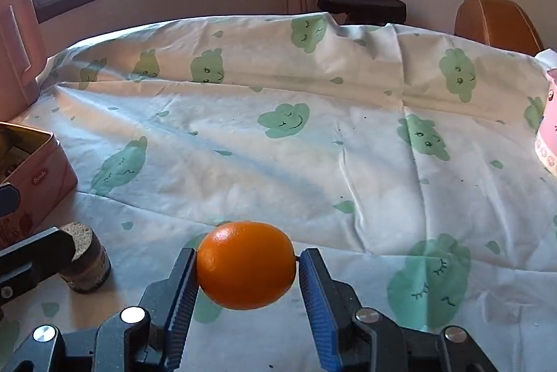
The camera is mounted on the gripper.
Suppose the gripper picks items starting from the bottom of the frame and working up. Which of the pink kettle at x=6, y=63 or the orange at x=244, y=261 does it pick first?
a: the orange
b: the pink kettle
a
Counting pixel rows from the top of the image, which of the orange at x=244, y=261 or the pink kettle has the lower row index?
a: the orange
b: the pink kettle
b
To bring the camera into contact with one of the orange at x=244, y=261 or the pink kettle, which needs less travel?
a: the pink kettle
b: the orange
b
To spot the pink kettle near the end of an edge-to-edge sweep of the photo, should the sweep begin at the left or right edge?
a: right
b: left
a
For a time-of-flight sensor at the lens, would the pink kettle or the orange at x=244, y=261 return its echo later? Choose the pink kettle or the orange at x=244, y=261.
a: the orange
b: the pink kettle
b
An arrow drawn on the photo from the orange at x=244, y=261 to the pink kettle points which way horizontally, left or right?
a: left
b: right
a
